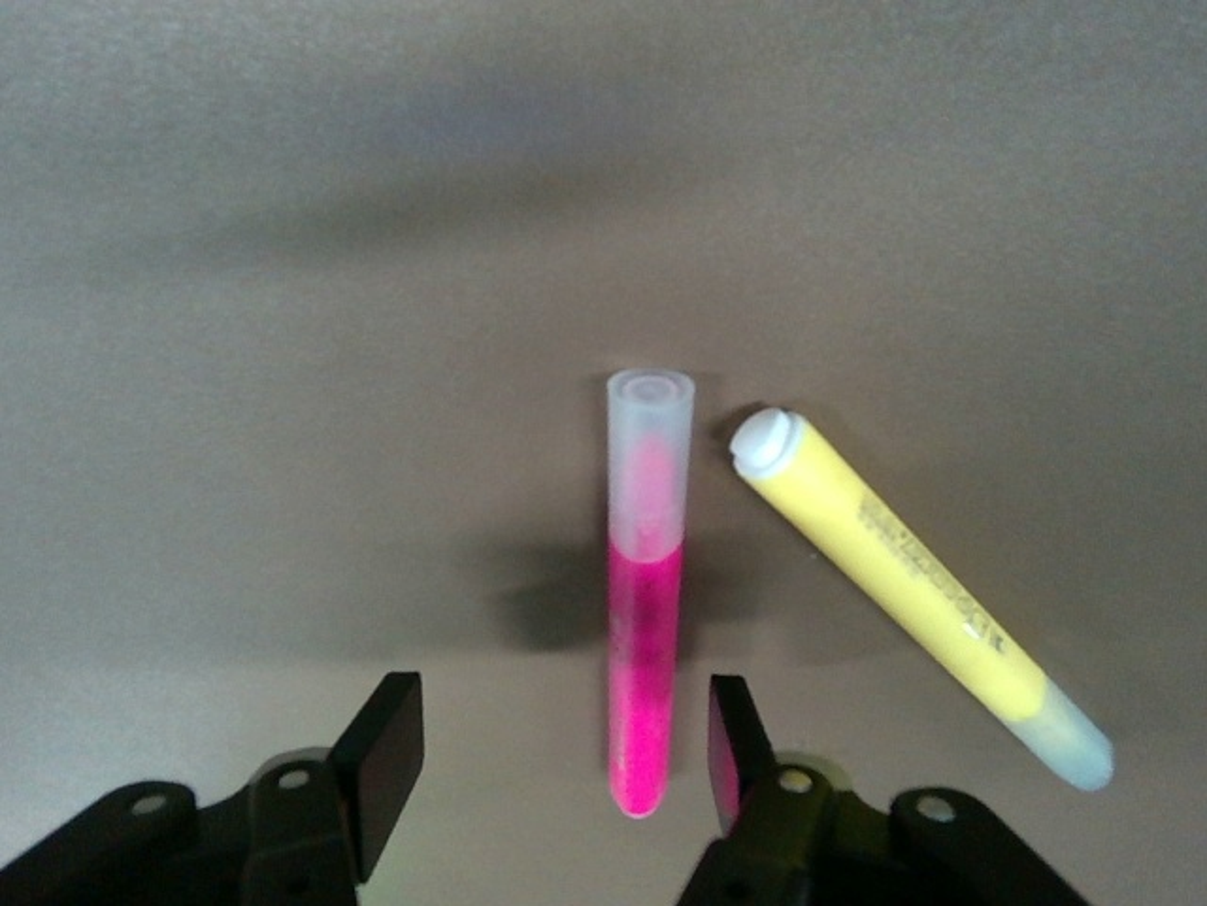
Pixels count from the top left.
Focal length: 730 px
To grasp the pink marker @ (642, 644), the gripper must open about 16 mm.
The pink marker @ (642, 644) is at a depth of 164 mm.
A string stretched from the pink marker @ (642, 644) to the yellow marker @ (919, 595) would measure 59 mm.
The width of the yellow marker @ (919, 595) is 15 mm.
